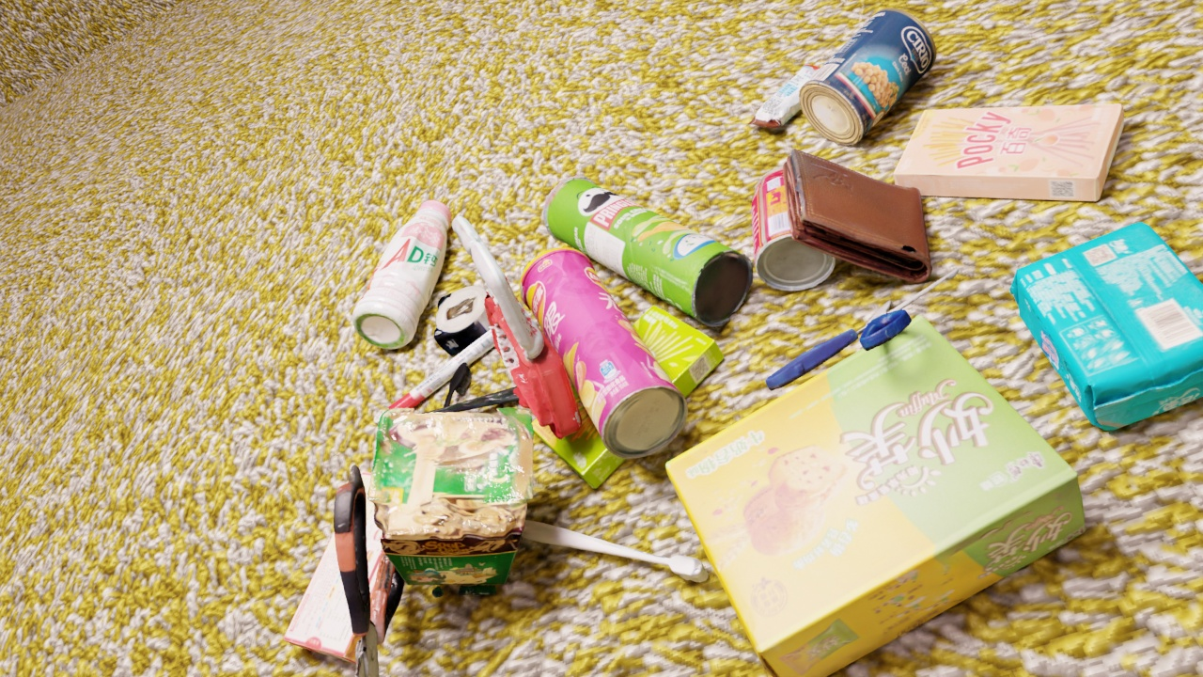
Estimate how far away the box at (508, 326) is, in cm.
72.7
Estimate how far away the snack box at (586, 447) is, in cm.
73.1
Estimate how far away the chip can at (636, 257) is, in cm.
80.8
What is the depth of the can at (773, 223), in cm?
73.8
